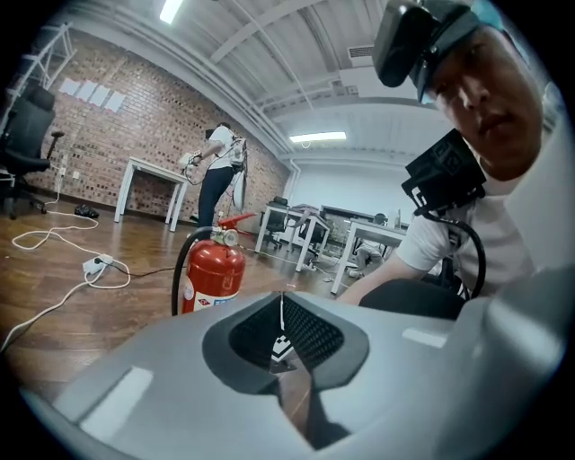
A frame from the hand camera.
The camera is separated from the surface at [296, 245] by 3.1 metres.
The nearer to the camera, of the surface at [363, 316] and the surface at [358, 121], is the surface at [363, 316].
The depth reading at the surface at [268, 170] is 3.3 metres.
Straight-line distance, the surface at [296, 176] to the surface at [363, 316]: 3.9 metres.
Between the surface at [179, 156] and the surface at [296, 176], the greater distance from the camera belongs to the surface at [296, 176].
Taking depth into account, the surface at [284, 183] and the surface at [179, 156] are 2.9 metres apart.
